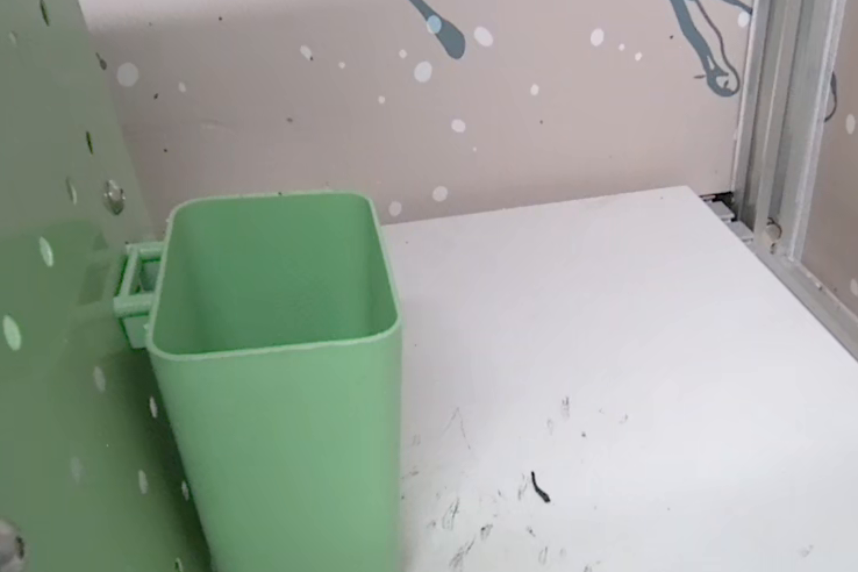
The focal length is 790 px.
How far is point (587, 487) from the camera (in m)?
0.299
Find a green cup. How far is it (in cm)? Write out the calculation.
Location: (281, 410)
Opposite edges: (169, 417), (402, 404)
Size in pixels = √((402 − 169)² + (417 − 404)²) = 233 px
Physical size ≈ 5.6 cm
Depth = focal length × physical size / size in pixels = 790 × 5.6 / 233 = 19.0 cm
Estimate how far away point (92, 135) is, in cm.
20.7
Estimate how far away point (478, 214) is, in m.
0.481
